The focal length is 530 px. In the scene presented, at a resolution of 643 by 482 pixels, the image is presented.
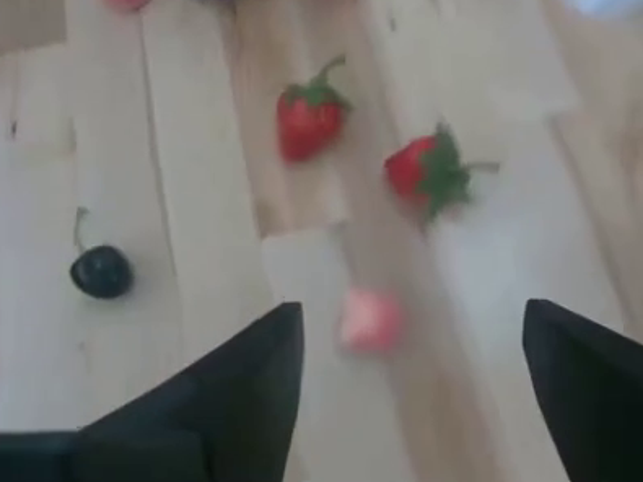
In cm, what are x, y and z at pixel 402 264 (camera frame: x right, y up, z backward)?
(3.9, -1.1, -25.2)

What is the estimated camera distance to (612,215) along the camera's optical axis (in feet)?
0.800

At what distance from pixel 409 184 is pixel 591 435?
0.571 ft

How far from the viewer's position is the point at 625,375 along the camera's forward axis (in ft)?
0.226

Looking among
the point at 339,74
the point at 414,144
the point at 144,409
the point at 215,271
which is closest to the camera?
the point at 144,409

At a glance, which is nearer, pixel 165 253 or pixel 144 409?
pixel 144 409

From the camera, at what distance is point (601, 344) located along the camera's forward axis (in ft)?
0.263

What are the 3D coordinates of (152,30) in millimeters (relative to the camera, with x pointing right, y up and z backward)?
(-96, 121, -308)

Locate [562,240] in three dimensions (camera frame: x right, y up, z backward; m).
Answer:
(0.115, 0.000, -0.244)

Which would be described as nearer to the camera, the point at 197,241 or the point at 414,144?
the point at 414,144

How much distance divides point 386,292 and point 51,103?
213mm

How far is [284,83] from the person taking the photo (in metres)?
0.287

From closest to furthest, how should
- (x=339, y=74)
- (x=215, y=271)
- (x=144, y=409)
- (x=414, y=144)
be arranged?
(x=144, y=409) < (x=414, y=144) < (x=215, y=271) < (x=339, y=74)

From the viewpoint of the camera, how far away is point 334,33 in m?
0.292

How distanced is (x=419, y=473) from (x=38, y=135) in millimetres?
261

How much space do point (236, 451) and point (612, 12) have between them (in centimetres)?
30.5

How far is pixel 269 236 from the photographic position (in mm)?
265

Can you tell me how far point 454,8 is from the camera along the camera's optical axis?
0.286 metres

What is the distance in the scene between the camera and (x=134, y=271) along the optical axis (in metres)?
0.269

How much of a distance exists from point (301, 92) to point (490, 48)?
10.8 centimetres

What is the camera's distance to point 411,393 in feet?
0.773

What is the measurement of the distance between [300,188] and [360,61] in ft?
0.260
